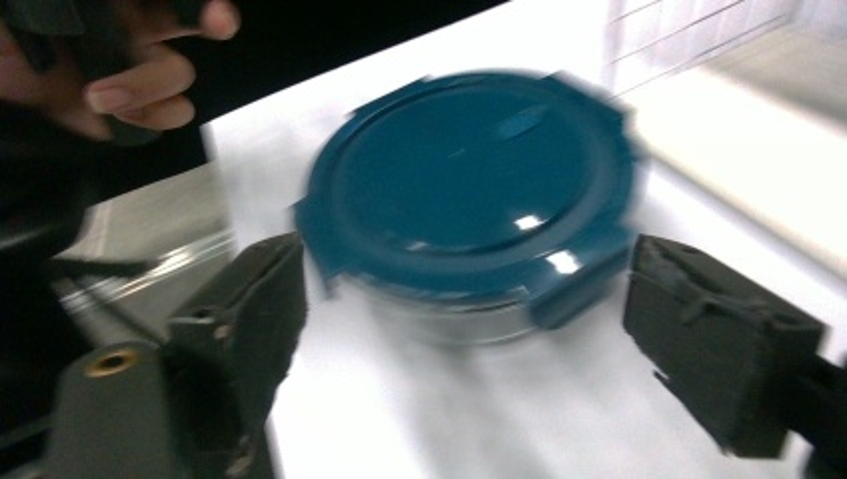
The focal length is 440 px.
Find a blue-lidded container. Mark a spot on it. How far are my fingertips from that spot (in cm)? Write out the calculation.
Where the fingertips would meet: at (457, 264), depth ≈ 11.2 cm
Blue-lidded container: at (462, 204), depth ≈ 17.1 cm
Ahead = object depth - fingertip depth = 17.1 - 11.2 = 5.9 cm
Right of the fingertips ≈ 0.7 cm
Down from the fingertips ≈ -2.0 cm
Straight-line distance = √(ahead² + right² + down²) = √(5.9² + 0.7² + (-2.0)²) = 6.3 cm
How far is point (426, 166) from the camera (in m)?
0.189
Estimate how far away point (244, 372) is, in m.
0.068
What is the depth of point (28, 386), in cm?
26.4
